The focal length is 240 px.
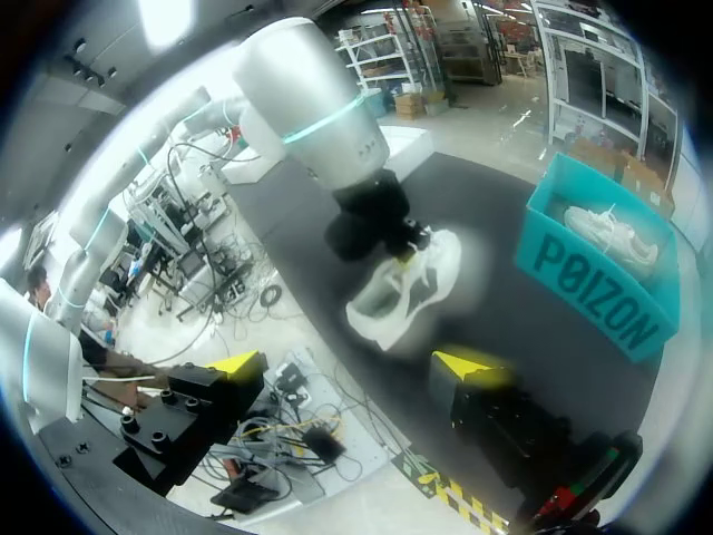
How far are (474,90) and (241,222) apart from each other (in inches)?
186.92

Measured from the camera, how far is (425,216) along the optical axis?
0.590 m

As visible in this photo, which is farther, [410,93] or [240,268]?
[410,93]

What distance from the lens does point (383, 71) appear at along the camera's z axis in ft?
9.386

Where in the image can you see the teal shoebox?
[596, 280]

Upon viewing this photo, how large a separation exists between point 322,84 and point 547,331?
1.655 feet

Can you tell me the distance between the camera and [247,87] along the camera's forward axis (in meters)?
0.153

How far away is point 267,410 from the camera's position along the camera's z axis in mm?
1005

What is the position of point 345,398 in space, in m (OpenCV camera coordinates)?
(-0.016, 0.635, 1.034)

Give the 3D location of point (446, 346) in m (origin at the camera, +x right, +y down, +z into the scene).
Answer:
(0.175, 0.139, 0.384)

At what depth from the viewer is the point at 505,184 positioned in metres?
0.554

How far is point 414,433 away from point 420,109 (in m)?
3.703

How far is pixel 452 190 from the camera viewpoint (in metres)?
0.614

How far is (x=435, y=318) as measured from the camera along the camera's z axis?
16.71 inches

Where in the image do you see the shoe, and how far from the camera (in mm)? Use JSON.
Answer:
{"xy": [407, 284], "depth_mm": 390}

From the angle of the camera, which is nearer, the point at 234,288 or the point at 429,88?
the point at 234,288

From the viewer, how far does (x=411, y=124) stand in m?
2.711

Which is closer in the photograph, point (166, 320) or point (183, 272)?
point (183, 272)

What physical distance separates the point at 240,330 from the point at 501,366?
1736mm
